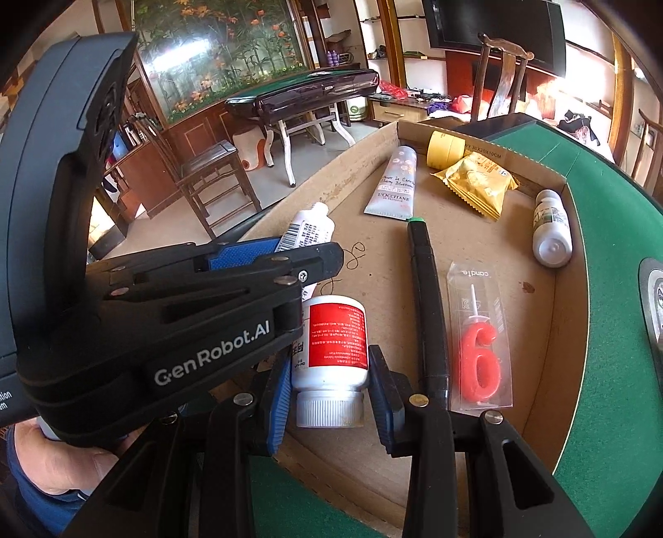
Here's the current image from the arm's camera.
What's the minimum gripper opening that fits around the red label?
2.4 cm.

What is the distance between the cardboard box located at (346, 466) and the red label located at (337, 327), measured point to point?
7.0 cm.

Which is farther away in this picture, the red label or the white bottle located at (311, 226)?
The white bottle.

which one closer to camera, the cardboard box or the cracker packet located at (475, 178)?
The cardboard box.

